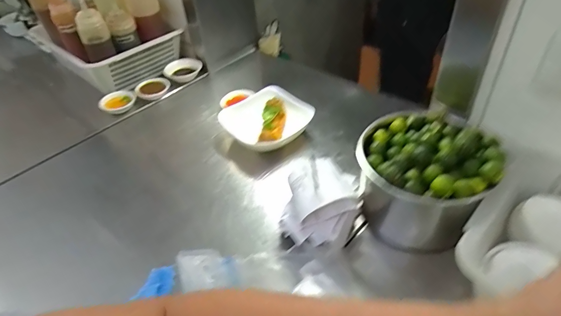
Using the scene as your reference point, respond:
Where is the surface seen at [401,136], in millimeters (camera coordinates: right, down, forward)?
(174, -31, 521)

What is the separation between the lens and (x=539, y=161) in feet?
1.540

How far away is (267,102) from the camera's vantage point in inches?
29.00

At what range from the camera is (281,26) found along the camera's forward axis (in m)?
1.298

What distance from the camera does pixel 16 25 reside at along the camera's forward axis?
1.256 m

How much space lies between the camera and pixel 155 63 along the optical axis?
0.895m

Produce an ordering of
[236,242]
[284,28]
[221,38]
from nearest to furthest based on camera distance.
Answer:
[236,242] → [221,38] → [284,28]

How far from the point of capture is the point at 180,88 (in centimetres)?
88.0

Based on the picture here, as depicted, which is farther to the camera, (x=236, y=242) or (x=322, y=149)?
(x=322, y=149)

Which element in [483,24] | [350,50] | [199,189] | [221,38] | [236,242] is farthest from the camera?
[350,50]

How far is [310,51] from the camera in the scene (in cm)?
152.7

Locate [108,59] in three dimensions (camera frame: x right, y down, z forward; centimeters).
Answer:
(-37.6, -21.5, 79.0)

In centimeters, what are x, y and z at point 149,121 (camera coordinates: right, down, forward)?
(-30.9, -8.5, 85.5)

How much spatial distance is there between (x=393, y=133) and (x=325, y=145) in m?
0.182

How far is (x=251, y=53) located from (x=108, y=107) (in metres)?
0.401

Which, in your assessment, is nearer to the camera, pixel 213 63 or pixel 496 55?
pixel 496 55

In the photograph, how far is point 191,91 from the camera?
2.945ft

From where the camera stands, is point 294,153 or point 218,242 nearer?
point 218,242

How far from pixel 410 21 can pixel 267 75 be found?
66.5 centimetres

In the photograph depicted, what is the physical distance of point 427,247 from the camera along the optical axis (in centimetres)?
48.9

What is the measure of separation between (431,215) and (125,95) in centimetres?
67.8

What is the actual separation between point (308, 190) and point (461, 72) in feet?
0.865

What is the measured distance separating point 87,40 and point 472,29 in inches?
29.80
